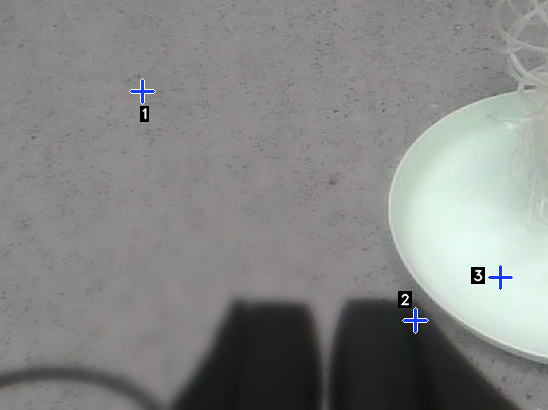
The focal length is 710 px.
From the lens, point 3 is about 349 mm away.
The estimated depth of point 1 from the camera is 511 mm.
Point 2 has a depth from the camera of 107 mm.
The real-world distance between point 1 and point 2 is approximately 431 mm.
